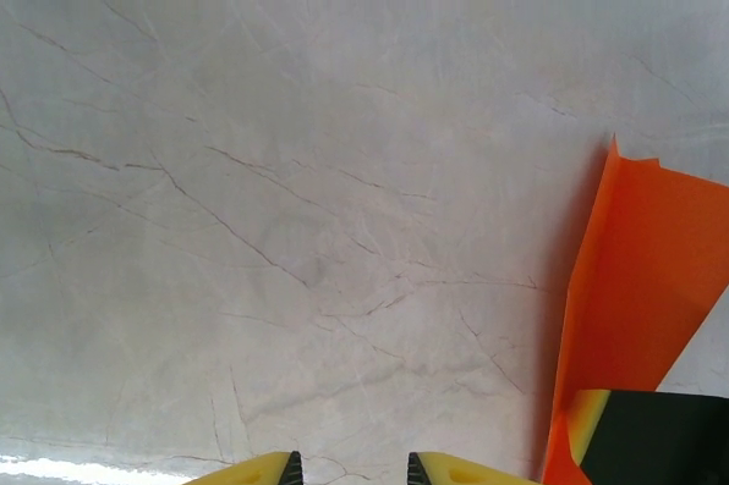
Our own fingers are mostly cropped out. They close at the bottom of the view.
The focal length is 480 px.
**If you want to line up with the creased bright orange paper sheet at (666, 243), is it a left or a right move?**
right

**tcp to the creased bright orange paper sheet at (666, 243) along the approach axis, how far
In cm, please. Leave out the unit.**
16.0

